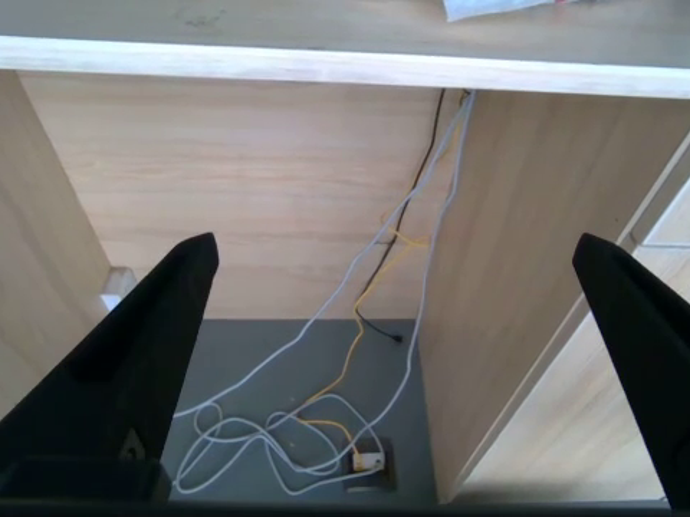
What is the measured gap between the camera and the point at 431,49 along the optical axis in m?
0.250

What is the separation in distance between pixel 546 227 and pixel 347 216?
0.528 m

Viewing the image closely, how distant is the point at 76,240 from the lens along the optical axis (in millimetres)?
976

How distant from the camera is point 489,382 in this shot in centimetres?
70.8

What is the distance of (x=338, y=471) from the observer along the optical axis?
3.429ft

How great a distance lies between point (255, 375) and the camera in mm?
1184

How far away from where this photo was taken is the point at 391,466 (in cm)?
105.2

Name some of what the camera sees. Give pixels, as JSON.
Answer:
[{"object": "loose cables", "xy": [337, 388]}]

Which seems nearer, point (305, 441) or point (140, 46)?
point (140, 46)

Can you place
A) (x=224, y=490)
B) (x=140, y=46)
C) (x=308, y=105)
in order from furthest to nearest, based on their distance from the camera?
1. (x=224, y=490)
2. (x=308, y=105)
3. (x=140, y=46)

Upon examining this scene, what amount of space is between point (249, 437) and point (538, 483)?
616 millimetres

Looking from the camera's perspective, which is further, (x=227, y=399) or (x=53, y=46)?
(x=227, y=399)

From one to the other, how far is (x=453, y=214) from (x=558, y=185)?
0.393 metres

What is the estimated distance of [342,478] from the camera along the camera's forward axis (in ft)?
3.402

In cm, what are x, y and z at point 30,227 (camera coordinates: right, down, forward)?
(-52.8, -5.2, 83.8)

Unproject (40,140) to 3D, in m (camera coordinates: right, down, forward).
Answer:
(-0.526, -0.206, 0.863)

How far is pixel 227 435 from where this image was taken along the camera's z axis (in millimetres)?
1095

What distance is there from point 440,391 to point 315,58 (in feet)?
2.884
